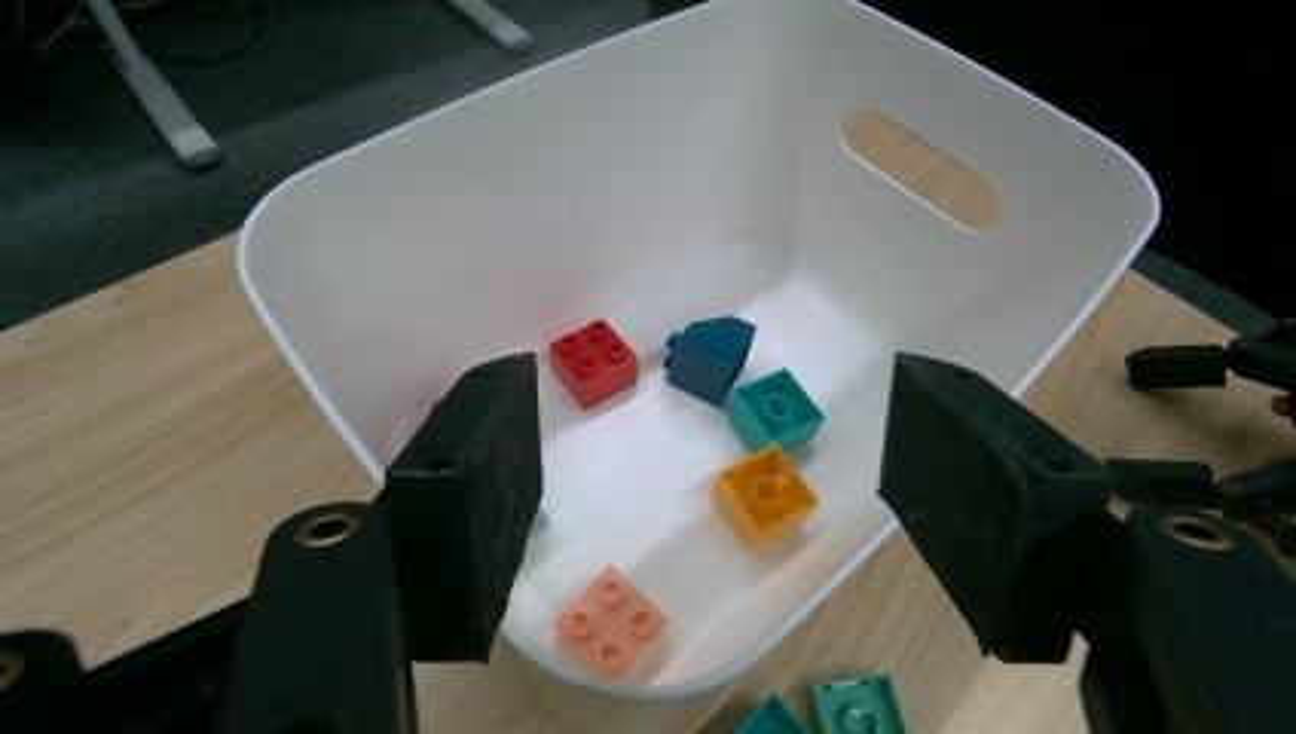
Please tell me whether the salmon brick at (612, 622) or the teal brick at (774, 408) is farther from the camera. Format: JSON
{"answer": "teal brick"}

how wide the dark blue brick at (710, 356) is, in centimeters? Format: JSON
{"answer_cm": 3.5}

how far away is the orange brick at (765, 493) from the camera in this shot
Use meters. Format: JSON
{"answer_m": 0.283}

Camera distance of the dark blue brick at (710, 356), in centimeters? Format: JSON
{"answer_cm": 30.4}

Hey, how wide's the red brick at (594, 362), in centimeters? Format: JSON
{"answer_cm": 3.6}

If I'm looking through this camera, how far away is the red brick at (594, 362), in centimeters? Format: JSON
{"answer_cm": 30.6}

